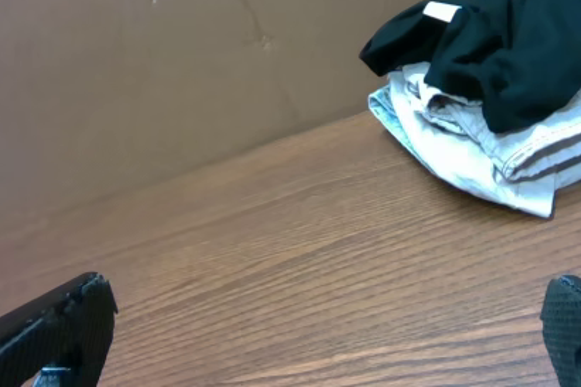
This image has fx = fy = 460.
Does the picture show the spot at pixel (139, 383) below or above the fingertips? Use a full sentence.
The spot at pixel (139, 383) appears below the fingertips in the picture.
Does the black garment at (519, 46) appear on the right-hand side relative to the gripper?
Yes.
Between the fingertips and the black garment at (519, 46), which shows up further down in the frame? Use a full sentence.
In the frame, the fingertips appear further down.
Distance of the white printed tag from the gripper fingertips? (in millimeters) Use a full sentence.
From the end effector fingertips to the white printed tag it is 351 millimetres.
